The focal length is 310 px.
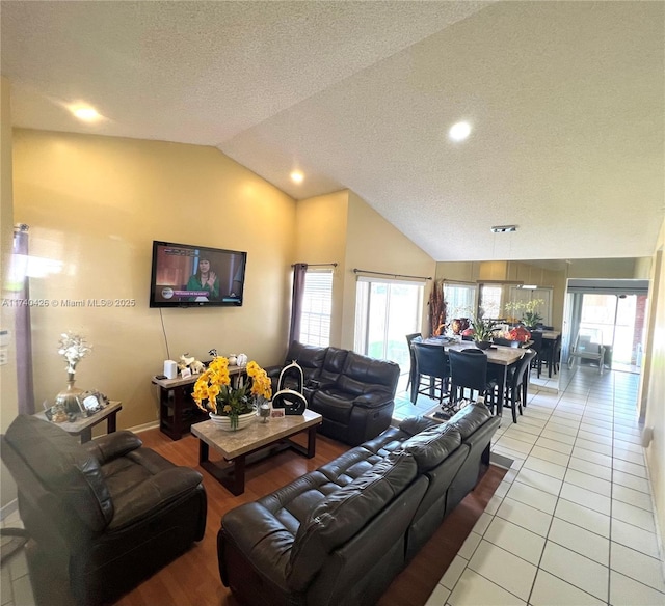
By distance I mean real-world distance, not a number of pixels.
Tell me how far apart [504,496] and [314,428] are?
1741mm

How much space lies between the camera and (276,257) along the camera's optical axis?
4.78m

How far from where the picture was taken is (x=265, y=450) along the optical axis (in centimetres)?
314

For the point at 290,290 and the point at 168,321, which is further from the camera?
the point at 290,290

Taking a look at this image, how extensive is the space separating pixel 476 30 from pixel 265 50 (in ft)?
4.55

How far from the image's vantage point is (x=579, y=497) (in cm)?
261

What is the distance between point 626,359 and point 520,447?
5965 millimetres

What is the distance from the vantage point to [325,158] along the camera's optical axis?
3.69 metres

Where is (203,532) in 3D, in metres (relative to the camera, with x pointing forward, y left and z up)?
(2.00, 0.85, -1.51)

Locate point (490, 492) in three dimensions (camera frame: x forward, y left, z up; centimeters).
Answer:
(265, -137, -164)

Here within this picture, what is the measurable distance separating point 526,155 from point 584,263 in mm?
3768

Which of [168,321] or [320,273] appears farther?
[320,273]

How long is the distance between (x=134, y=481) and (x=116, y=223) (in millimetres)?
2543

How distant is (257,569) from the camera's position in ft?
4.64

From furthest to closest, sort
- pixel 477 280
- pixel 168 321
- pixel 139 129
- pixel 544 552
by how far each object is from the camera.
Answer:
pixel 477 280
pixel 168 321
pixel 139 129
pixel 544 552

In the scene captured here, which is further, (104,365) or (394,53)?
(104,365)

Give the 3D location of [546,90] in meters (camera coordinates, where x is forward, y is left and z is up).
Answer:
(2.32, -1.62, 1.61)

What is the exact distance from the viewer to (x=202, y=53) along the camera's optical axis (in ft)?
6.47

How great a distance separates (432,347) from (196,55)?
405cm

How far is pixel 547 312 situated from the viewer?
22.3ft

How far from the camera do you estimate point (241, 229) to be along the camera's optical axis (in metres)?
4.27

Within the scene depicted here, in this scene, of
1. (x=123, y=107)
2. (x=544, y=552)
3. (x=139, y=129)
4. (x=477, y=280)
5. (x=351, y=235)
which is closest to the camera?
(x=544, y=552)

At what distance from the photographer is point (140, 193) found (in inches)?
132
